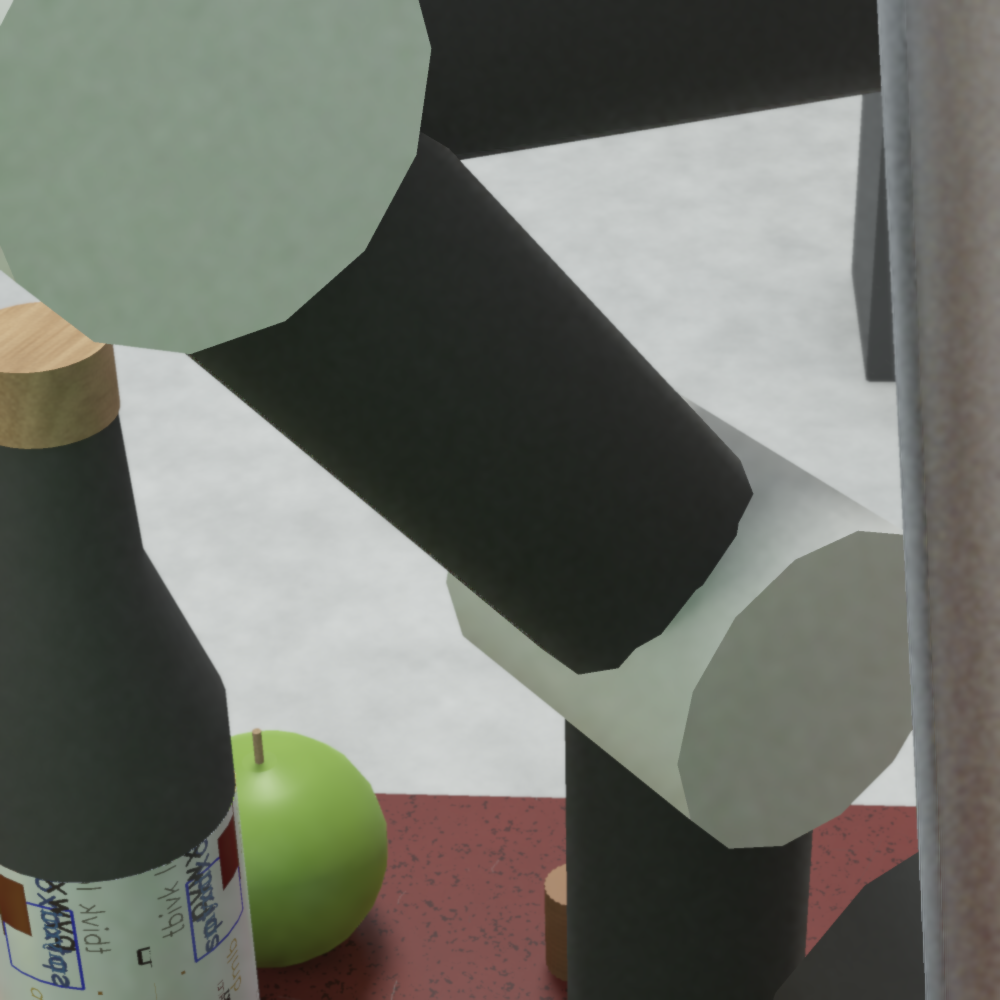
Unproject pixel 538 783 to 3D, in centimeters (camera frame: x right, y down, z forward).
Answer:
(2.8, 20.8, 172.8)

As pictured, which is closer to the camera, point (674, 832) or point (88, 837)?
point (674, 832)

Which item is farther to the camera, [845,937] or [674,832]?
[674,832]

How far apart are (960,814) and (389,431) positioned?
13.1 cm

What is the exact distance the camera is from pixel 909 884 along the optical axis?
34.1cm

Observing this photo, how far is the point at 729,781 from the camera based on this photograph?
42.8 cm

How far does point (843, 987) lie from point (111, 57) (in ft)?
0.546

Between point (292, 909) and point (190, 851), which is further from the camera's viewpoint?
point (292, 909)

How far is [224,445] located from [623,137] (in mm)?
785

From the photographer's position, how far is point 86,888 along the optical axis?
19.80 inches

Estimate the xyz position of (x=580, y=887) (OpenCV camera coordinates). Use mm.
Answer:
(16, 79, 482)

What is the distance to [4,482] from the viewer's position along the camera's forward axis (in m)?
0.469

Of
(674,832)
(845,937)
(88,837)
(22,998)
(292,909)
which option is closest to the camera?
(845,937)

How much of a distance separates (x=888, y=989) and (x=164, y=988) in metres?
0.233

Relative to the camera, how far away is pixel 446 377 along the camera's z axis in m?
0.360

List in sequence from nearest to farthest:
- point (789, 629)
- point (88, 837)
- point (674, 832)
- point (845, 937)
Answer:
point (845, 937), point (789, 629), point (674, 832), point (88, 837)

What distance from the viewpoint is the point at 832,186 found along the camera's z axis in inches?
102.11

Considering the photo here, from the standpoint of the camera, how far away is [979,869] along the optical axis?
26.4 centimetres

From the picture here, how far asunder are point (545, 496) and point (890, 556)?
0.077 m

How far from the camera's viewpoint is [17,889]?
1.668 feet

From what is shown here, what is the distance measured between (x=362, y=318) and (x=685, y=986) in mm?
190

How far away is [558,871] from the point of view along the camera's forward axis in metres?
0.633

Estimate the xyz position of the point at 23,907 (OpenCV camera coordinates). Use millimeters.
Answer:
(-103, 88, 511)
